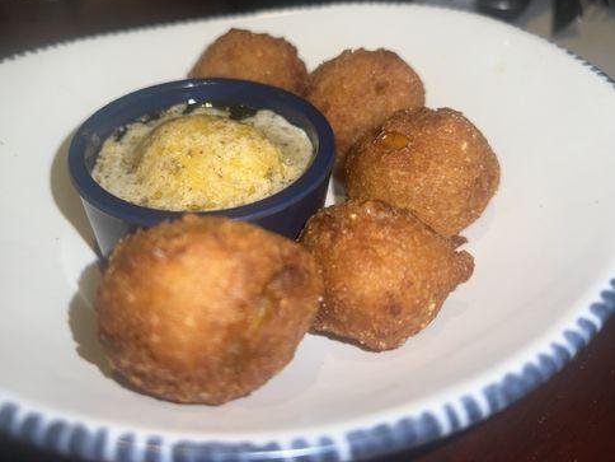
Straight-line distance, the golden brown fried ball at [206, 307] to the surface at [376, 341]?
1.9 in
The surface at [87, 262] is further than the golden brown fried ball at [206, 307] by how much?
2.7 in
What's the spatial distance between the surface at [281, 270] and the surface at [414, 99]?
4.0 in
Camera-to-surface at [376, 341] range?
10.5 in
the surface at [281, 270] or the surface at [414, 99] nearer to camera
the surface at [281, 270]
